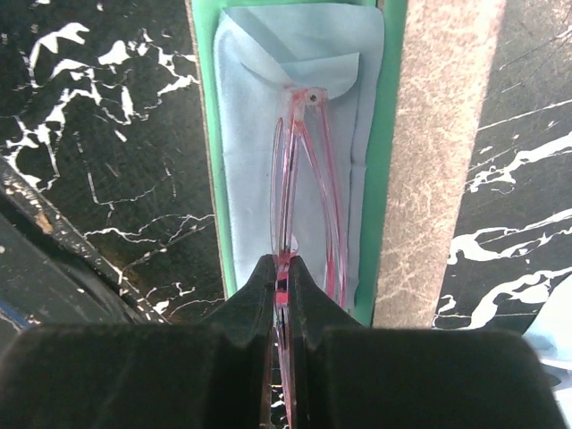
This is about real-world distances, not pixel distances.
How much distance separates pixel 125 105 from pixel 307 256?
108mm

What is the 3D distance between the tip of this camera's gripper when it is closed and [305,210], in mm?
25

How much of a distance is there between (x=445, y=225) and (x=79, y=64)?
0.161 meters

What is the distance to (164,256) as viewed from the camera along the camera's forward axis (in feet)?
0.651

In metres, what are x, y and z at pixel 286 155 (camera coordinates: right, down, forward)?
(0.000, -0.025, 0.140)

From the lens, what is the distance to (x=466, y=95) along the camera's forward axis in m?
0.065

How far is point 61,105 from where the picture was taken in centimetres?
16.1

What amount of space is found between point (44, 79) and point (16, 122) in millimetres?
29

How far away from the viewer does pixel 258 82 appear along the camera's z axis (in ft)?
0.458

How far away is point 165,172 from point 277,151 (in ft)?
0.199

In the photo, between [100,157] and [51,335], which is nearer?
[51,335]

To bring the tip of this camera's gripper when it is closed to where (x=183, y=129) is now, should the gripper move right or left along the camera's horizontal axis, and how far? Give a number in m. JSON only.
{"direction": "left", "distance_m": 0.046}

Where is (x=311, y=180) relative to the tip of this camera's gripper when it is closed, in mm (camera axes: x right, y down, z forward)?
(12, -35, -4)

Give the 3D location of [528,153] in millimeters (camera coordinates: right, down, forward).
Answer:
(105, -28, 150)

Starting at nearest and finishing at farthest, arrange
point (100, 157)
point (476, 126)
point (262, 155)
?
point (476, 126), point (262, 155), point (100, 157)

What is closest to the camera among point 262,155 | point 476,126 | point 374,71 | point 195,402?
point 195,402

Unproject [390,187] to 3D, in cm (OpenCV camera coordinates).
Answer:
(2.3, -0.7, 7.6)

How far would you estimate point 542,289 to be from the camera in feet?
0.599

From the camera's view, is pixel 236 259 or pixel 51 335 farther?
pixel 236 259

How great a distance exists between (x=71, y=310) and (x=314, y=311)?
0.217 metres

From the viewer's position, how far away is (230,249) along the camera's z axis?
0.181 meters

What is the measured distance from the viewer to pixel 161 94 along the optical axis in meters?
0.154

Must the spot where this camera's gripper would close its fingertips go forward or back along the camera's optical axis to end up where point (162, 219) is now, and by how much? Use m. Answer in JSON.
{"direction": "forward", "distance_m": 0.037}

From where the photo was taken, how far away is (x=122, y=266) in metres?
0.206

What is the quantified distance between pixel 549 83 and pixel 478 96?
10.3 cm

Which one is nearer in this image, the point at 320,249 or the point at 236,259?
the point at 320,249

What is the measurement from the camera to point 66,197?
0.610 ft
